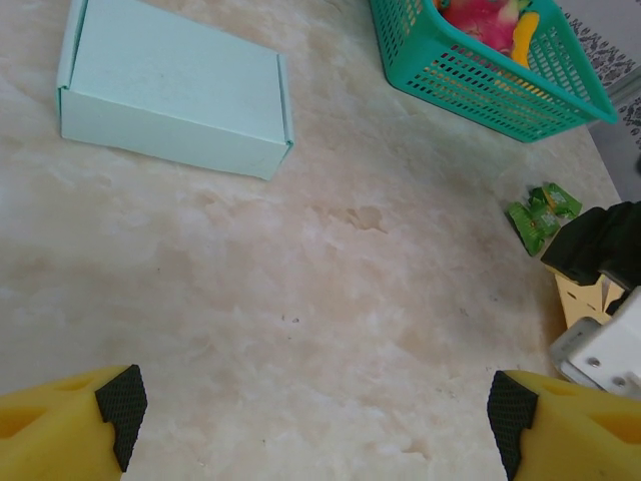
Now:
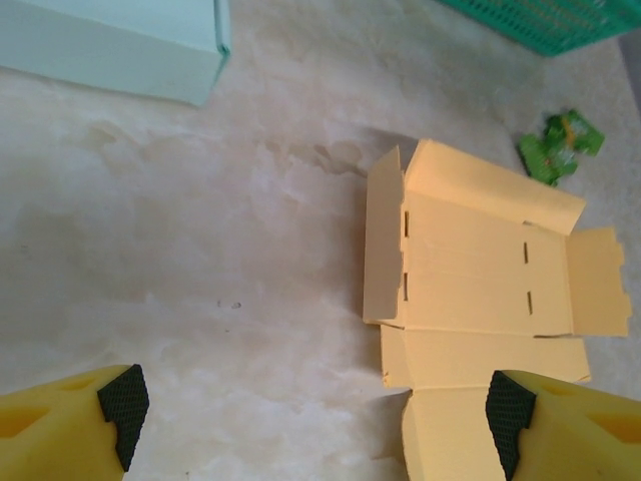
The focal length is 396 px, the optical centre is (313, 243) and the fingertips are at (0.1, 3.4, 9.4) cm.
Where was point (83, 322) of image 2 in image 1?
[194, 322]
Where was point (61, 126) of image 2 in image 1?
[181, 193]
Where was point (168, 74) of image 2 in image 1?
[251, 159]
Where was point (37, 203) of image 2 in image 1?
[166, 242]
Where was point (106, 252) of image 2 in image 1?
[208, 276]
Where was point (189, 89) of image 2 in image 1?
[263, 169]
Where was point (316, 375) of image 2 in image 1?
[355, 378]
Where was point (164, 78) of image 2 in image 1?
[247, 161]
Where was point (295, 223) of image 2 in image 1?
[335, 264]
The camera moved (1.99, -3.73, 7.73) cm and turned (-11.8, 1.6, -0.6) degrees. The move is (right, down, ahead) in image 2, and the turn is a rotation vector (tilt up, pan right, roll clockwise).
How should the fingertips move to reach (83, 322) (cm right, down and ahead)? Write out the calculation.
Same point in image 1: (194, 322)
Lens distortion: small
Corrected for the turn = (194, 322) rotated by (11.8, -1.6, 0.6) degrees = (184, 238)
Shift in x = 184 - 83 = 101 px
Pixels from centre = 184 - 313 = -129 px
Depth = (focal length × move right - pixels from centre × move ahead) / shift = (396 × 1.99 - (-129) × 7.73) / 101 = (788.04 - (-997.17)) / 101 = 1785.21 / 101 = 17.7 cm
Right of the camera ≈ -10.5 cm
Down from the camera ≈ 3.5 cm
Offset = (right, down, depth) - fingertips = (-10.5, 3.5, 17.7) - (0.1, 3.4, 9.4) = (-10.6, 0.1, 8.3) cm
Is that point where the fingertips would close? no
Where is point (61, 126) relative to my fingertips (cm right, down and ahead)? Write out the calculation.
Same point in image 1: (181, 193)
Lens distortion: small
Corrected for the turn = (181, 193) rotated by (11.8, -1.6, 0.6) degrees = (163, 104)
Shift in x = 163 - 61 = 102 px
Pixels from centre = 163 - 313 = -150 px
Depth = (focal length × move right - pixels from centre × move ahead) / shift = (396 × 1.99 - (-150) × 7.73) / 102 = (788.04 - (-1159.5)) / 102 = 1947.54 / 102 = 19.1 cm
Right of the camera ≈ -12.4 cm
Down from the camera ≈ -5.7 cm
Offset = (right, down, depth) - fingertips = (-12.4, -5.7, 19.1) - (0.1, 3.4, 9.4) = (-12.5, -9.1, 9.7) cm
Is that point where the fingertips would close? no
